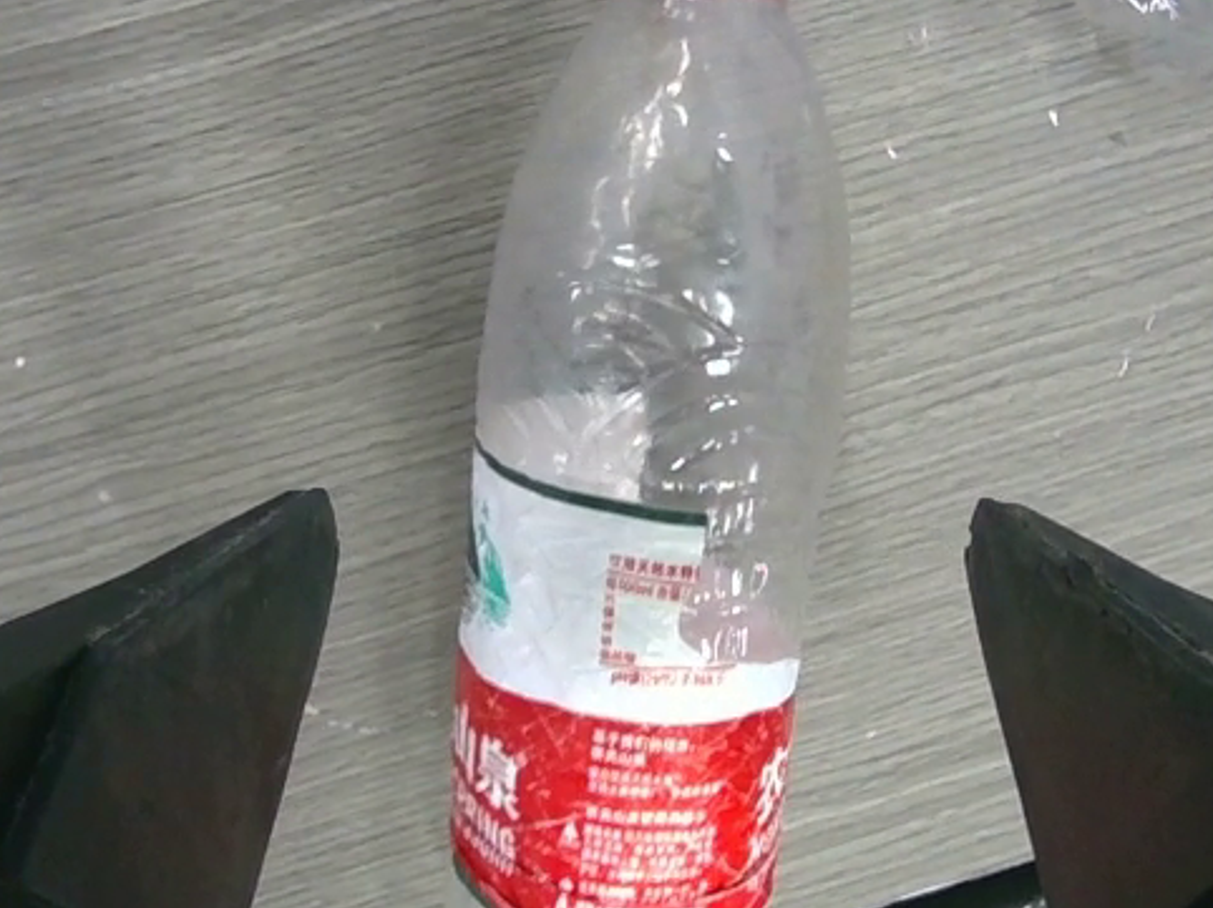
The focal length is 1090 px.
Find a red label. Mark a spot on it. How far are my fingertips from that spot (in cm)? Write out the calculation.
Where the fingertips would meet: pixel (643, 521), depth ≈ 14.9 cm
Red label: pixel (610, 813), depth ≈ 17.6 cm
Ahead = object depth − fingertip depth = 17.6 − 14.9 = 2.7 cm
Right of the fingertips ≈ -0.6 cm
Down from the fingertips ≈ 5.1 cm
Distance = √(ahead² + right² + down²) = √(2.7² + (-0.6)² + 5.1²) = 5.8 cm
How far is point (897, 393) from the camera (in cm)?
23.1
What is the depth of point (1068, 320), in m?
0.232
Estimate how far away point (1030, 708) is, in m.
0.125
